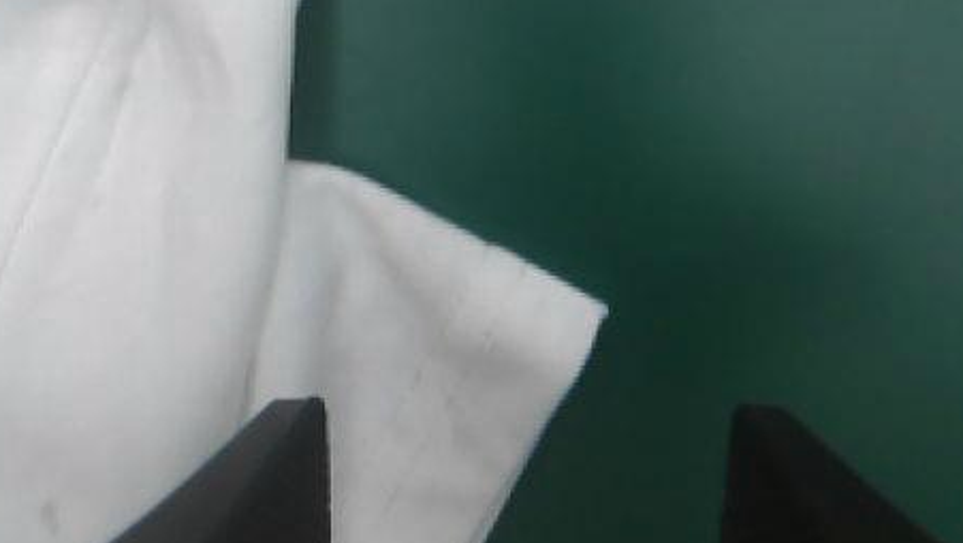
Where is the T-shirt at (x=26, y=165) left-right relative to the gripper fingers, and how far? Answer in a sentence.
The arm's lateral step to align the jaws with the T-shirt at (x=26, y=165) is 7.9 centimetres left.
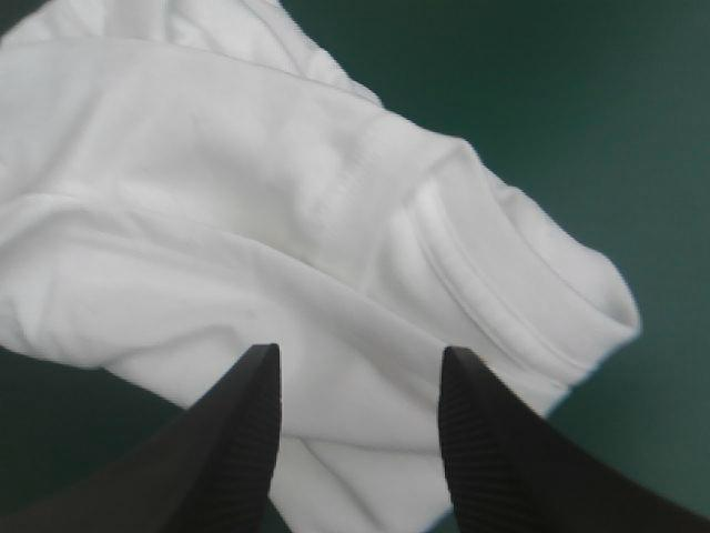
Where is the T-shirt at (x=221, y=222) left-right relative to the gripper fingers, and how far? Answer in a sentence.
The arm's lateral step to align the jaws with the T-shirt at (x=221, y=222) is 5.2 centimetres left.
